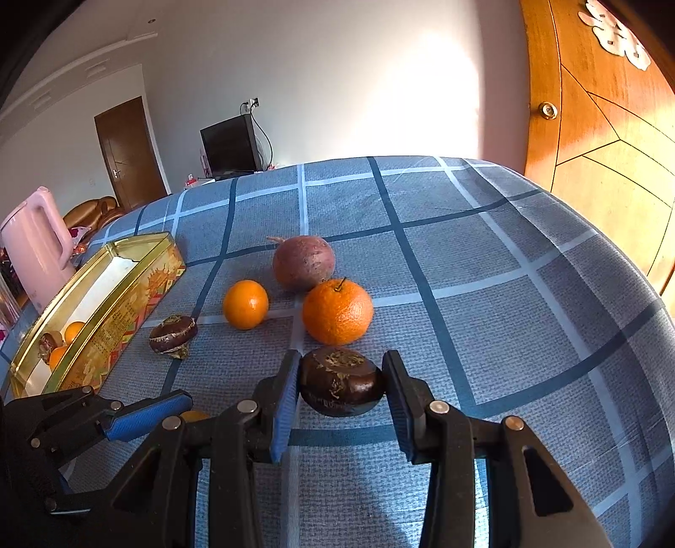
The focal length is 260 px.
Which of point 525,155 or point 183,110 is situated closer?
point 525,155

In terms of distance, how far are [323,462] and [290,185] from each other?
32.6cm

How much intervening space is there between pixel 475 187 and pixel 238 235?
1.029 feet

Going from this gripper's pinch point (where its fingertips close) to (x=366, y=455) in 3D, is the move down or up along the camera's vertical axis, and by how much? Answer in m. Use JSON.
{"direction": "down", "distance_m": 0.051}

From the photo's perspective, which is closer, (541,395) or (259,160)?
(541,395)

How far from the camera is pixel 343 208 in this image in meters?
0.307

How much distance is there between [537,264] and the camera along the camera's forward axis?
18.6cm

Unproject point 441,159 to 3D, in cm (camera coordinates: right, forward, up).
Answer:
(15.3, 33.5, 19.8)

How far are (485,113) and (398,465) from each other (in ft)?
3.781

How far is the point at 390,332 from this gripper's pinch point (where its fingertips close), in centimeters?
6.2

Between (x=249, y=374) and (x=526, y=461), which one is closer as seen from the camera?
(x=526, y=461)

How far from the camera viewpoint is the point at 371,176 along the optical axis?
0.325 meters

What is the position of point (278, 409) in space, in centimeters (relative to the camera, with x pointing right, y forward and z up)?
(-2.1, 7.7, -3.9)

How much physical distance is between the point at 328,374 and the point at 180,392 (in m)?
0.095

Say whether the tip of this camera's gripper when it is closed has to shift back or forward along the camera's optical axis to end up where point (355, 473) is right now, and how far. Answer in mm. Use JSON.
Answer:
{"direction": "back", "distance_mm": 19}

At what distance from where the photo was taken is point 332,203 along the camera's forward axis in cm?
31.3

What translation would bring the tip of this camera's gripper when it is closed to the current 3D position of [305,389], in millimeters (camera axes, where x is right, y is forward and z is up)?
(-17, -22, -7)

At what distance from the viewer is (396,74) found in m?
0.839

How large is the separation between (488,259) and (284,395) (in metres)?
0.214

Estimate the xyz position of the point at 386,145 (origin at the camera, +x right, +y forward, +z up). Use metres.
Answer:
(0.225, 1.120, 0.714)

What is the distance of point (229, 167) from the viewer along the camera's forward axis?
177.0cm

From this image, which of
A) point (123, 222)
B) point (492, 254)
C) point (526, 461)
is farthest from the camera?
point (123, 222)

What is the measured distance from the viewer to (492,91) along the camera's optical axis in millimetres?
652

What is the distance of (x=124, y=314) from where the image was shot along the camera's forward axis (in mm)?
189

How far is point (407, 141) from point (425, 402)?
124.3cm

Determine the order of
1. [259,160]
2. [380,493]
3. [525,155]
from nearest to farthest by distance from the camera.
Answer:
1. [380,493]
2. [525,155]
3. [259,160]

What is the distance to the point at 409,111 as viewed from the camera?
935mm
